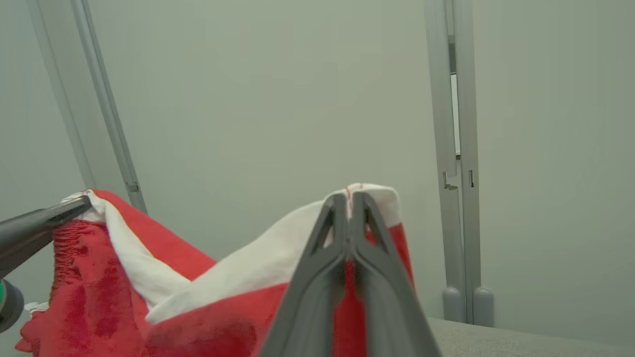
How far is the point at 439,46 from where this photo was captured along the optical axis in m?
0.42

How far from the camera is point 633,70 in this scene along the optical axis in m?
0.33

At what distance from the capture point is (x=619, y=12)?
326 millimetres

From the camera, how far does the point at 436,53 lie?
42.5 centimetres

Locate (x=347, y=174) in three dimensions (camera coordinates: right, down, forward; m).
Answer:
(0.050, -0.007, 0.550)

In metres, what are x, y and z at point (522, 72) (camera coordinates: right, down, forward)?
(0.243, -0.125, 0.384)

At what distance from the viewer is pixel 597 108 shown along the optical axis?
35.6cm

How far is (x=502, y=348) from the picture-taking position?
1.167 feet

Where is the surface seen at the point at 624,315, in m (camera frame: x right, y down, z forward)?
(0.411, 0.184, 0.420)

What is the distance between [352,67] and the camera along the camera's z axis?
0.49m

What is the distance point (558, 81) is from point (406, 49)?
0.18 m

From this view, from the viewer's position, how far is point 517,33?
37.2 cm

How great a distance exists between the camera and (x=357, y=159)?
53.7 centimetres
